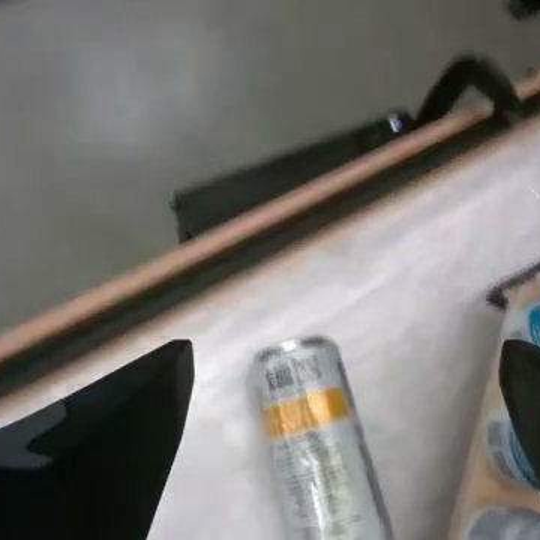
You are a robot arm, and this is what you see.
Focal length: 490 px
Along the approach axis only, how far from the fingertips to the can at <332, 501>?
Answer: 4 in
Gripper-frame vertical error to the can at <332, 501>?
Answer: down by 6 in
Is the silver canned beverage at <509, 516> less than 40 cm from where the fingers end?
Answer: yes
